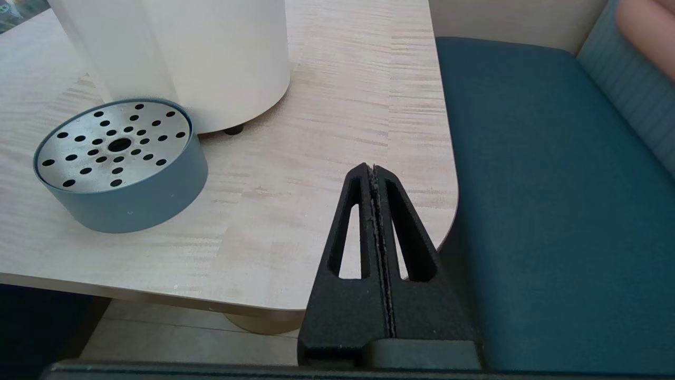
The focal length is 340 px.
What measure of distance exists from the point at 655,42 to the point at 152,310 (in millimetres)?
1541

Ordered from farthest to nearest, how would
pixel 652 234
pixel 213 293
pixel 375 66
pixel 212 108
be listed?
pixel 652 234 > pixel 375 66 > pixel 212 108 > pixel 213 293

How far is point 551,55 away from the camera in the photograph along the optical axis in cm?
105.4

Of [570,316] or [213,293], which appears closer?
[213,293]

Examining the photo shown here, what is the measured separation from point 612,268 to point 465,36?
991 millimetres

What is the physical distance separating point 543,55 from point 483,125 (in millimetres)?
439

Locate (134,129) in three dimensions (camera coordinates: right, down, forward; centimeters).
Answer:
(-17.5, -5.3, 29.2)

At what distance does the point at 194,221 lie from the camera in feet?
0.94

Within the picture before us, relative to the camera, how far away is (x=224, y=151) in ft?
1.13

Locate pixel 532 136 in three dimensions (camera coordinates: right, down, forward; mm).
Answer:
(466, -128, 810)

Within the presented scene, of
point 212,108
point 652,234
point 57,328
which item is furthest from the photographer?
point 57,328

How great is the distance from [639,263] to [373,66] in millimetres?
577

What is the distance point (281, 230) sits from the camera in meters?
0.28

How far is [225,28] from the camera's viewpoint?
286 millimetres

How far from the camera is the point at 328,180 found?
316 mm

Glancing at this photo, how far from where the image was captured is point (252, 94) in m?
0.34

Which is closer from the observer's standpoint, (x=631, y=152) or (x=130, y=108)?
(x=130, y=108)

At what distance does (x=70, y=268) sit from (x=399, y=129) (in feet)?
1.03

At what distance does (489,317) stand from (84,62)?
61.0 centimetres

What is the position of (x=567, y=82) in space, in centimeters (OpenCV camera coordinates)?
(65.1, -30.6, 95.6)

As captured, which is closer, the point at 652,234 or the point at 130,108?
the point at 130,108

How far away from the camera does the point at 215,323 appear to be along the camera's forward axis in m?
1.01

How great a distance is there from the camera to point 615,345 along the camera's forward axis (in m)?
0.50
